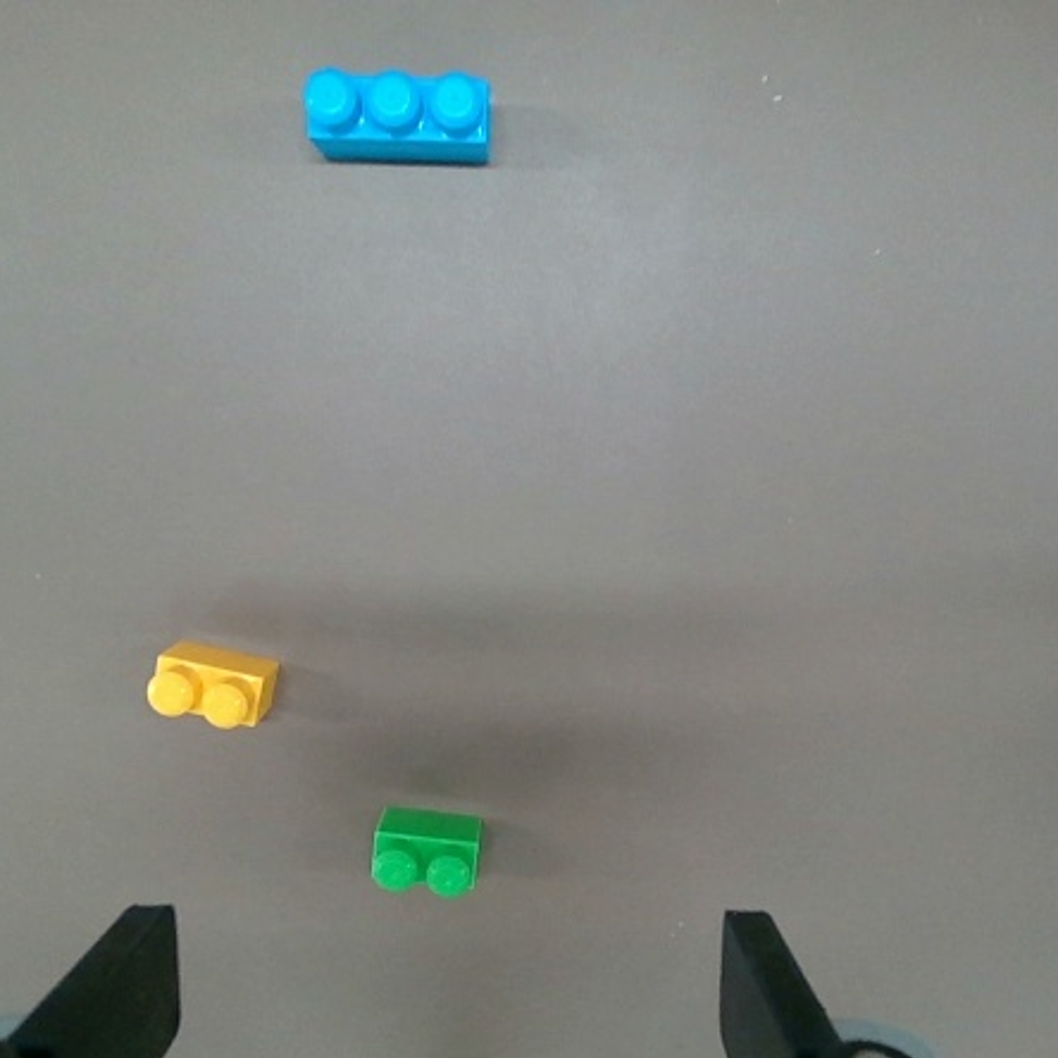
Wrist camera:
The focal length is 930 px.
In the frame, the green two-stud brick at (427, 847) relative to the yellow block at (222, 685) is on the right.
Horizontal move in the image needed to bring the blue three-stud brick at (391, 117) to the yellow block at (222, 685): left.
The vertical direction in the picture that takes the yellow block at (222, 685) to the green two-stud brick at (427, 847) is down.
